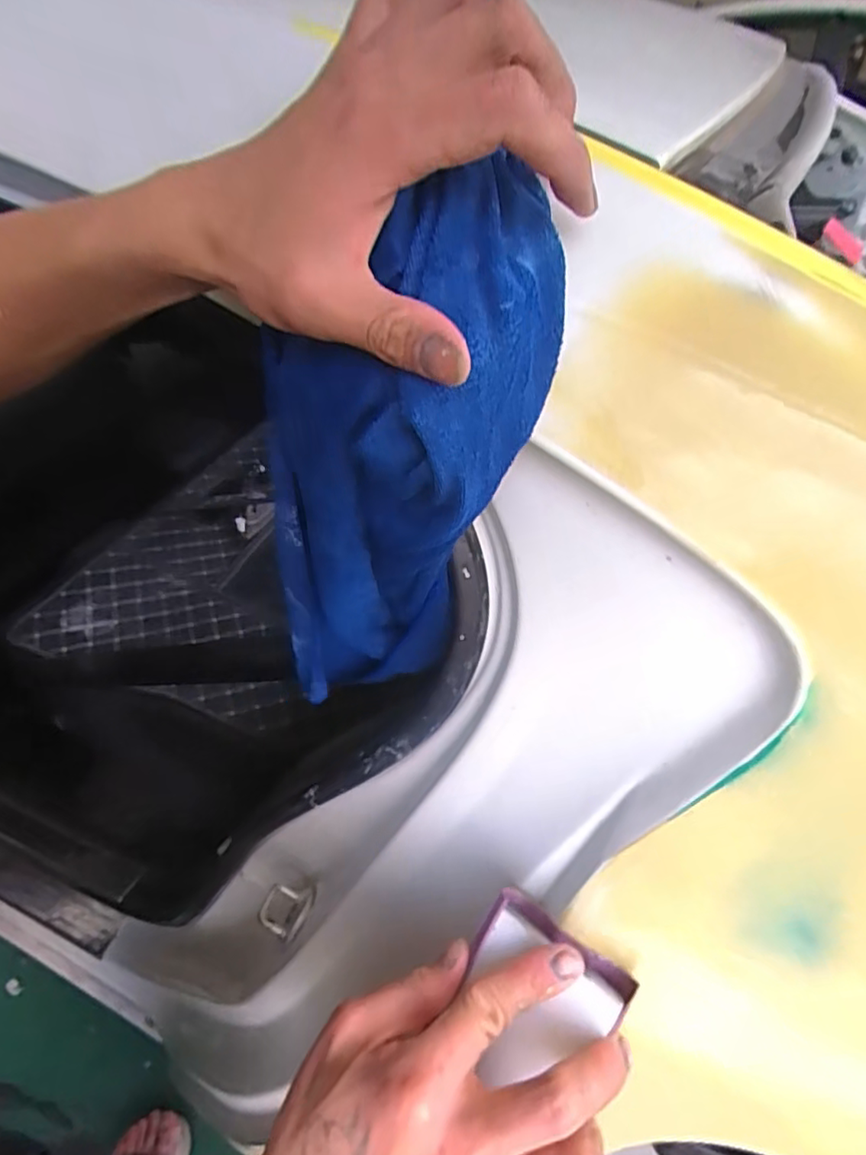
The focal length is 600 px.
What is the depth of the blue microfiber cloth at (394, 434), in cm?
31.2
